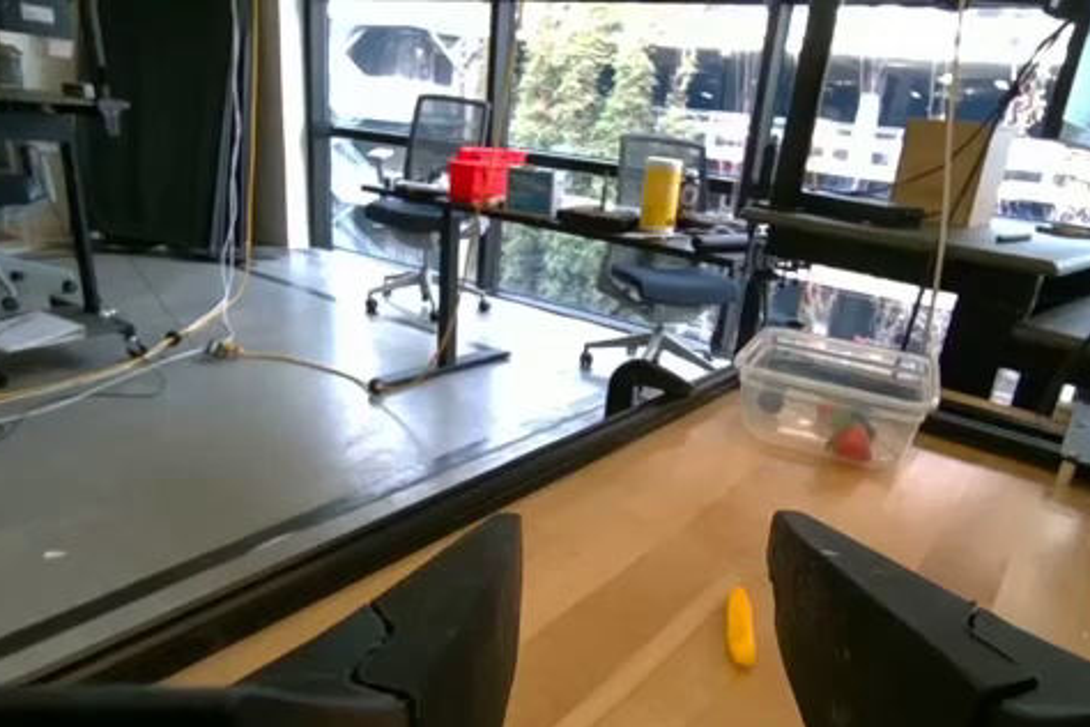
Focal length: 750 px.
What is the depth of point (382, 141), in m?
4.459
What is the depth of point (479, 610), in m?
0.079
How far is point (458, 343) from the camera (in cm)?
358.8
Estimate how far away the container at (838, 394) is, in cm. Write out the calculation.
Real span ≈ 14.6 cm
Edge pixels: (742, 377), (924, 418)
Span in pixels = √((924 − 742)² + (418 − 377)²) = 187 px
Distance = focal length × real span ÷ span in pixels = 750 × 14.6 ÷ 187 = 58.6 cm
